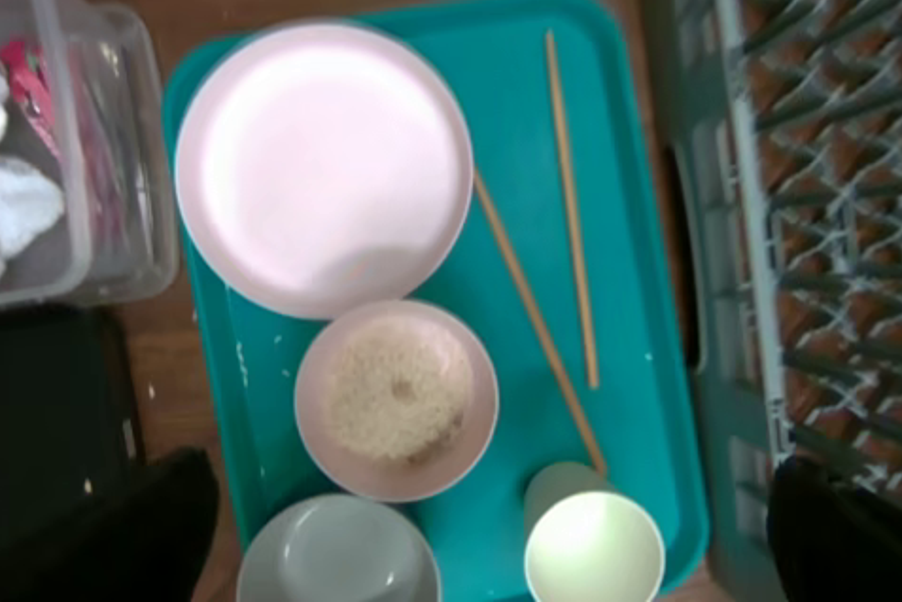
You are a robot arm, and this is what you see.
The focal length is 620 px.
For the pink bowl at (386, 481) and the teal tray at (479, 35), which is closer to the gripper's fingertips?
The pink bowl.
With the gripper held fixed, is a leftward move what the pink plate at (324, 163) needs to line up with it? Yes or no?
No.
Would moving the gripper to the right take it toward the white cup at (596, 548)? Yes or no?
Yes.
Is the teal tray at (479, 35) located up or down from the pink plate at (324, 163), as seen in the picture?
Up.
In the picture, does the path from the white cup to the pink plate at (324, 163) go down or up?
Up.
